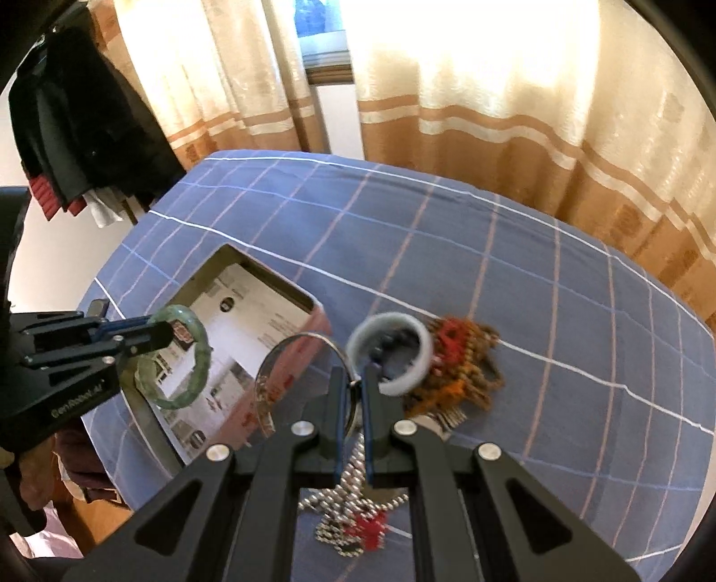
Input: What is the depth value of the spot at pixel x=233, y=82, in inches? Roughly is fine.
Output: Roughly 21 inches
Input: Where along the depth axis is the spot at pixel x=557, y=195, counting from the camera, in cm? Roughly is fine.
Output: Roughly 49 centimetres
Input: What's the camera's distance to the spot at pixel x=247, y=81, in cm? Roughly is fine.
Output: Roughly 52 centimetres
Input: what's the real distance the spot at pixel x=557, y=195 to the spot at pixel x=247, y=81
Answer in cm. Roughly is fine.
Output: Roughly 86 centimetres
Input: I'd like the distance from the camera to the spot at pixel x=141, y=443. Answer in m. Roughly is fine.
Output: Roughly 0.21 metres
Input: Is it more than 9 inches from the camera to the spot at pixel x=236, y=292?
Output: Yes
